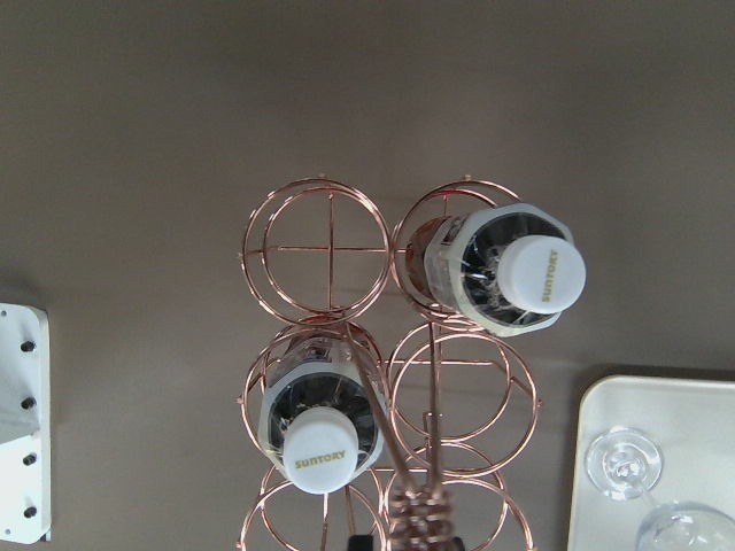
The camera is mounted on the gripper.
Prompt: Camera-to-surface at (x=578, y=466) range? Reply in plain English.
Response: From where the picture was taken, the surface at (x=578, y=466) is about 49.6 cm away.

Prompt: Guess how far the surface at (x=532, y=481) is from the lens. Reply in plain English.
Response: Looking through the camera, the surface at (x=532, y=481) is about 50.8 cm away.

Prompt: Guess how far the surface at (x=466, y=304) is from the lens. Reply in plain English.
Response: The surface at (x=466, y=304) appears at a camera distance of 24.1 cm.

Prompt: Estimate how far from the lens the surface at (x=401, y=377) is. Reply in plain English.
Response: The distance from the camera to the surface at (x=401, y=377) comes out to 50.6 cm.

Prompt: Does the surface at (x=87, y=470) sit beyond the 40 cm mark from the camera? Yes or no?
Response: Yes.

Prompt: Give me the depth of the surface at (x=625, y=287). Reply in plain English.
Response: The camera depth at the surface at (x=625, y=287) is 47.3 cm.

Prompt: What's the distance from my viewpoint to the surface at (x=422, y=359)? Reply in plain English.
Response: Seen from the camera, the surface at (x=422, y=359) lies at a depth of 50.4 cm.

